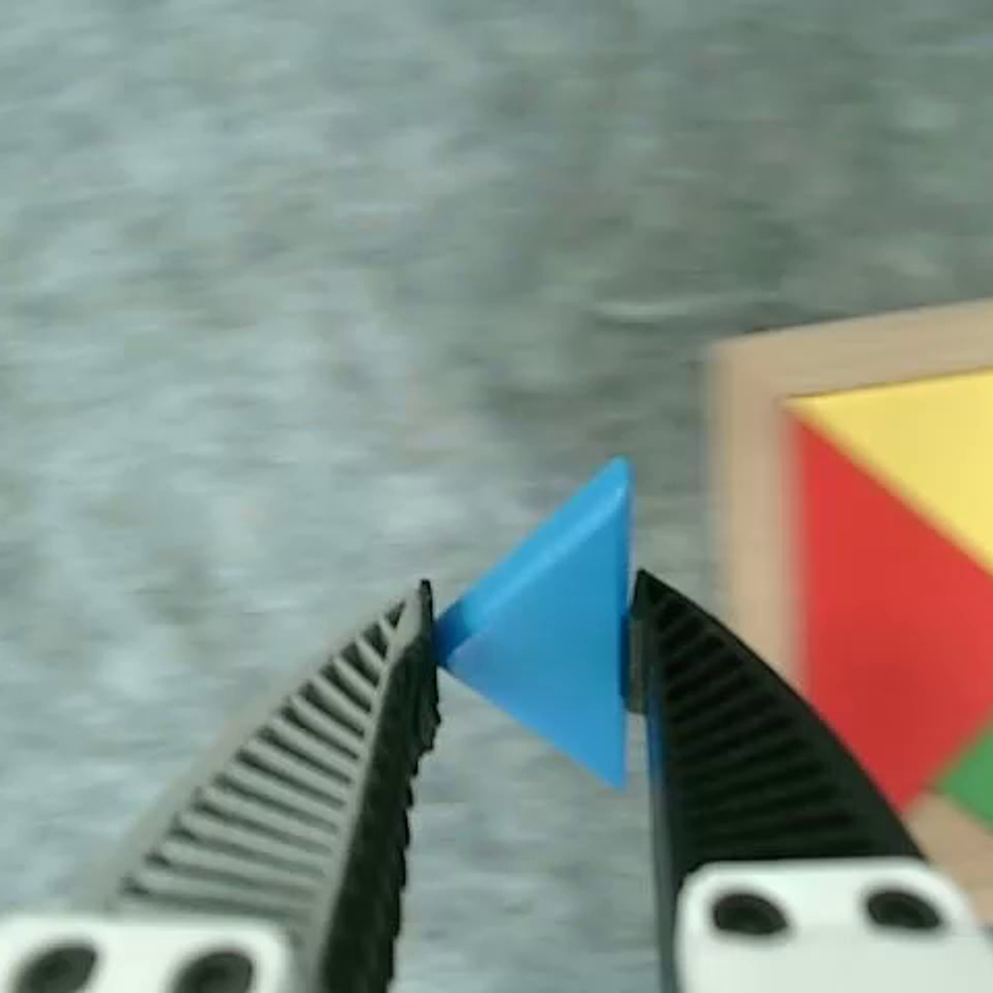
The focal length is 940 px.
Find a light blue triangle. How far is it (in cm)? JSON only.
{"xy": [555, 644], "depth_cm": 11.5}
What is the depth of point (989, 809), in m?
0.172
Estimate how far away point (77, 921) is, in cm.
7.1
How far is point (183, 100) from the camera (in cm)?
14.0
